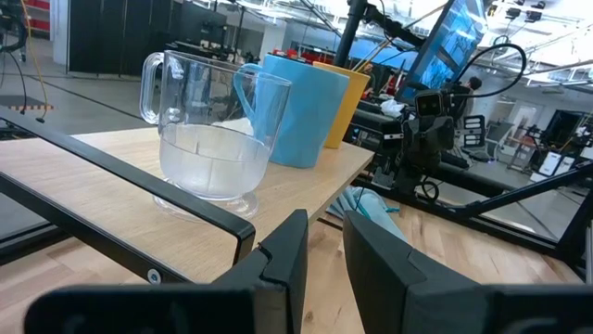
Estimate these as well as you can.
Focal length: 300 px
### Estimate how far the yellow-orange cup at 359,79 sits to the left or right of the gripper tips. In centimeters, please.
7.6 centimeters right.

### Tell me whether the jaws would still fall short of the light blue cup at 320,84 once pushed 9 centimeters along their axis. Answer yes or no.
yes

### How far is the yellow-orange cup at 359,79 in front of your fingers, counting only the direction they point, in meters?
Looks like 0.359 meters.

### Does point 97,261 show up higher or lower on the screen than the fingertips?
In the image, point 97,261 appears lower than the fingertips.

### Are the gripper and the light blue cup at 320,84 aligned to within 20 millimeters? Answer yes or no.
no

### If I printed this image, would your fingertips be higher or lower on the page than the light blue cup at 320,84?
The fingertips are lower in the image.

